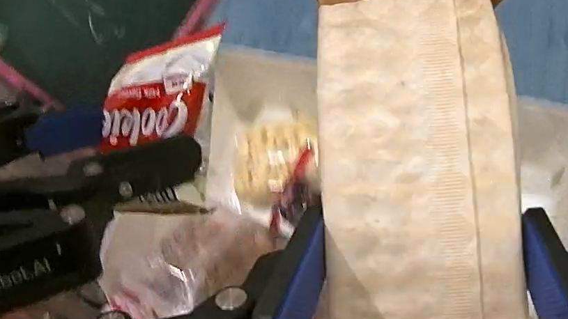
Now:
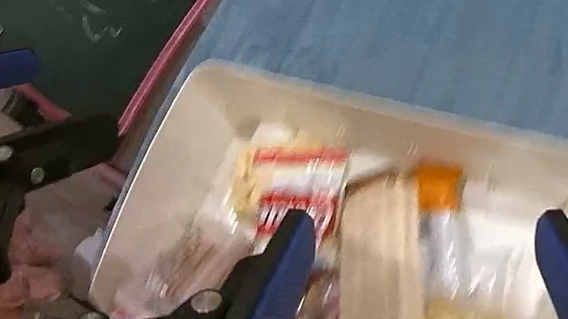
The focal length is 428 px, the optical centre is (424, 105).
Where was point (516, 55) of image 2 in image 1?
[511, 32]
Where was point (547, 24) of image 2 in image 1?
[540, 2]
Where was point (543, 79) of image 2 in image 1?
[537, 54]
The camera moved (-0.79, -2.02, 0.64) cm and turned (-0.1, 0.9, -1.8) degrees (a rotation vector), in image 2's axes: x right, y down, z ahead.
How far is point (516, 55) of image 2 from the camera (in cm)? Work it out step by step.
Same point in image 1: (511, 32)
Lens distortion: small
With the camera's turn undone = (511, 32) rotated by (0.1, -0.9, 1.8) degrees = (506, 34)
Parallax in y = 34 - 55 = -21 px
Pixels from centre = 34 - 105 = -71 px
Depth = (focal length * move down - pixels from centre * move ahead) / parallax = (428 * (-2.02) - (-71) * 0.64) / (-21) = (-864.56 - (-45.44)) / (-21) = -819.12 / (-21) = 39.0 cm
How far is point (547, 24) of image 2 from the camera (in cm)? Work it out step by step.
Same point in image 1: (540, 2)
Lens distortion: too large to triangulate
Depth by eye ~ 39.6 cm
